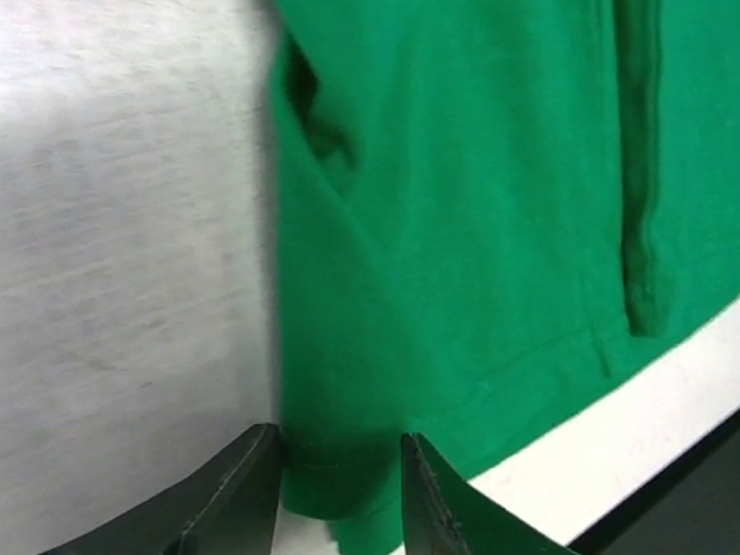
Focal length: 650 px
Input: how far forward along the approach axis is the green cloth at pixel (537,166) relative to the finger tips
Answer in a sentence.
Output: The approach-axis offset between the TCP and the green cloth at pixel (537,166) is 7.0 centimeters.
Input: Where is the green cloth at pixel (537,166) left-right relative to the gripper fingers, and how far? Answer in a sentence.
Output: Measured sideways from the fingers, the position of the green cloth at pixel (537,166) is 5.2 centimeters to the right.
